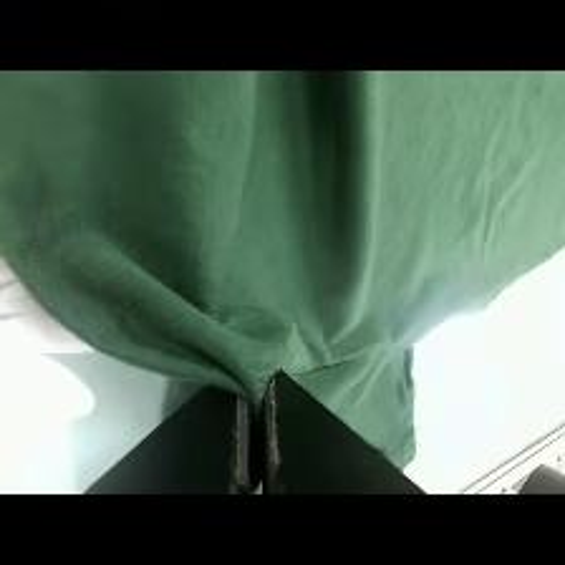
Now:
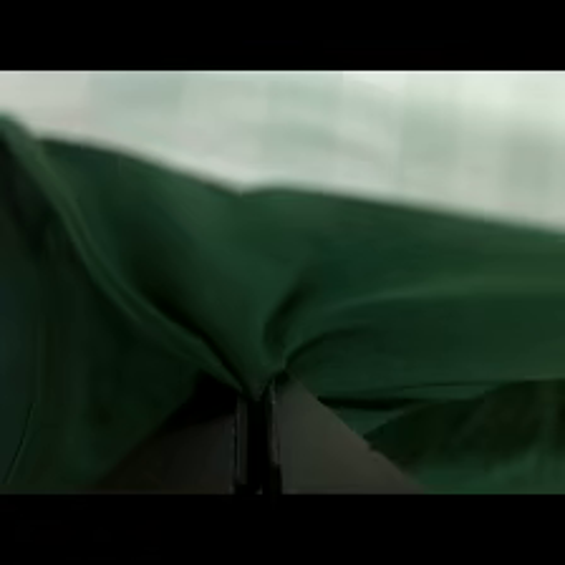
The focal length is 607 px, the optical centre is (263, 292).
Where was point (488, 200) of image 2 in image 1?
out of view
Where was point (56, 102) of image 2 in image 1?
out of view
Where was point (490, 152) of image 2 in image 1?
out of view
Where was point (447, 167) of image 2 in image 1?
out of view
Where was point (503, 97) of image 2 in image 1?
out of view
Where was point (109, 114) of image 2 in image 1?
out of view
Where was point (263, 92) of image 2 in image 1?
out of view
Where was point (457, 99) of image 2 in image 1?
out of view
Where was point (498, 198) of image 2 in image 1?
out of view
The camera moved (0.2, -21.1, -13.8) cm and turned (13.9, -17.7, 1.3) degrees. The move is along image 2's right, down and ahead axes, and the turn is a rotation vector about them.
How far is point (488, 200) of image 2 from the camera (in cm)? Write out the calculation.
In image 1: out of view, so can't triangulate
Estimated depth ≈ 33.9 cm
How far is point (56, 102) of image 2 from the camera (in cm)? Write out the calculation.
In image 1: out of view, so can't triangulate
Estimated depth ≈ 22.7 cm
